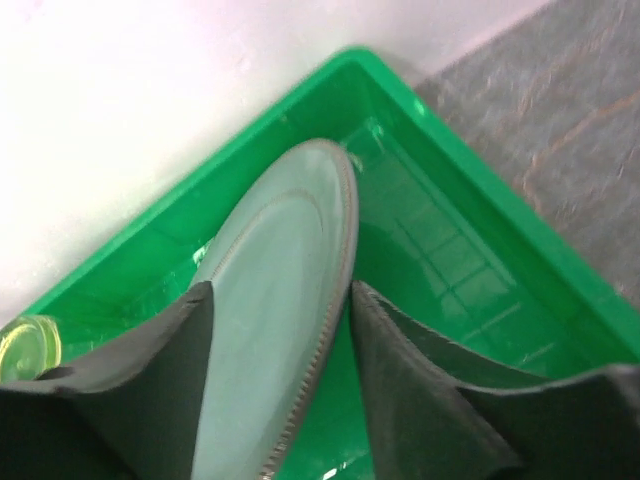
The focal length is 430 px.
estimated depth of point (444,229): 0.28 m
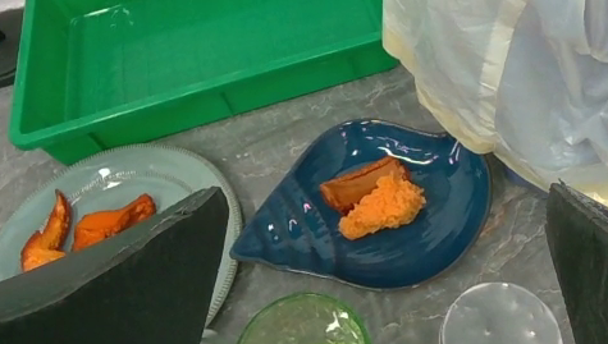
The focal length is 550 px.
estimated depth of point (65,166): 0.58 m
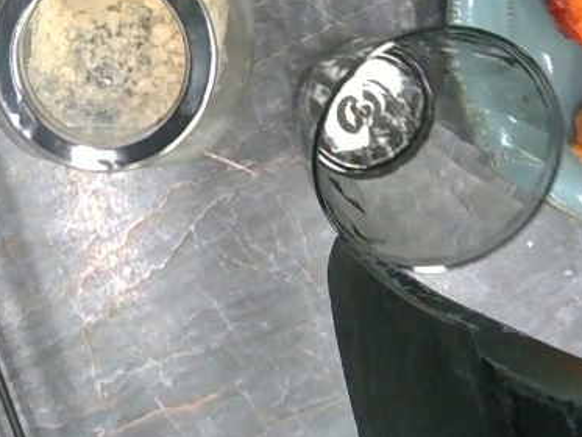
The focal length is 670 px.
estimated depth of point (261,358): 0.35 m
